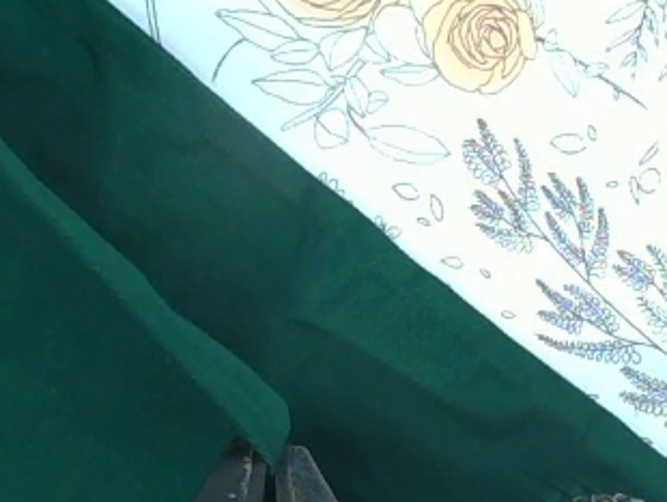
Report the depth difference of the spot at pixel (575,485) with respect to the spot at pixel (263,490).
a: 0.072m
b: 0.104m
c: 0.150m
b: 0.104m
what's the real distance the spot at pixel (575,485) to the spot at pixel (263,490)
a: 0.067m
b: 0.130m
b: 0.130m
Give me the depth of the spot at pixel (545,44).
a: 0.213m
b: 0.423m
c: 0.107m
a: 0.213m
